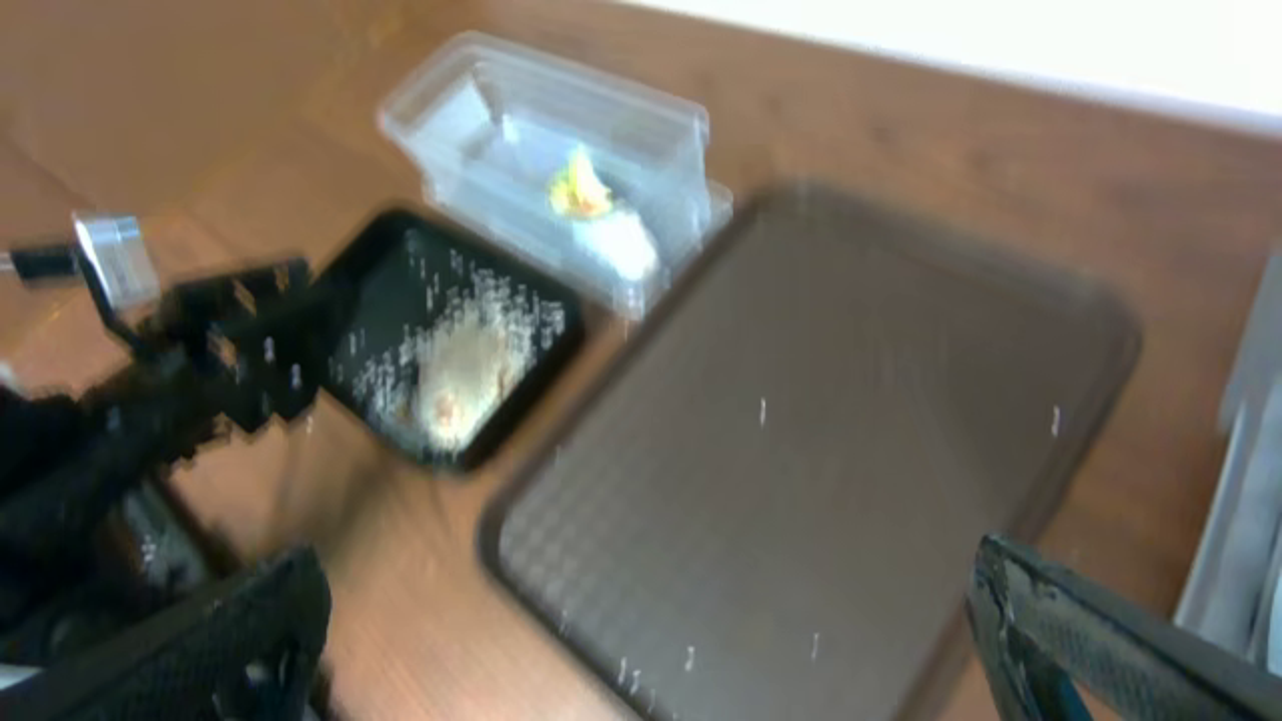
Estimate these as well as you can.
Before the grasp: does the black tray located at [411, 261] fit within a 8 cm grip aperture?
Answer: No
